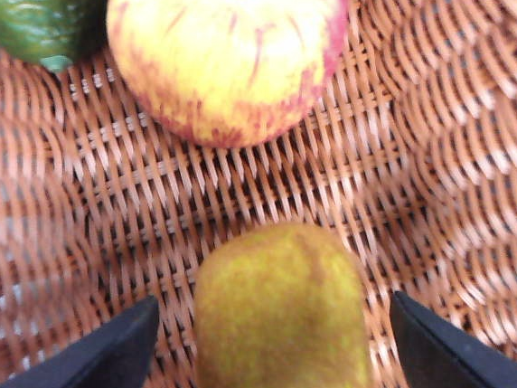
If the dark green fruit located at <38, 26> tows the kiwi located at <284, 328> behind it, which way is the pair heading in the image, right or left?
Left

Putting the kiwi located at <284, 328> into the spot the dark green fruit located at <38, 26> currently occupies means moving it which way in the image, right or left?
Left

